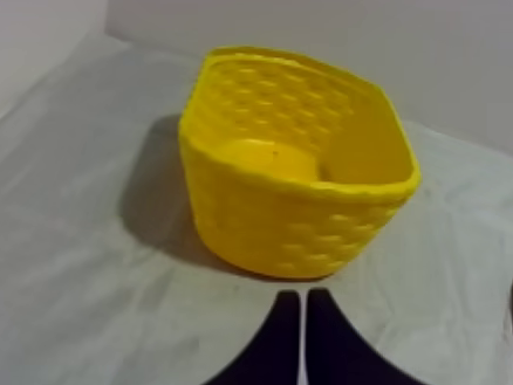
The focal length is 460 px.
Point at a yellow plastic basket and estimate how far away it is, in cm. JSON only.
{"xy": [301, 164], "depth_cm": 52.2}
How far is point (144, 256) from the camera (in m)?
0.363
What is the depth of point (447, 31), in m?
0.617
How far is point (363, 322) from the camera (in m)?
0.370
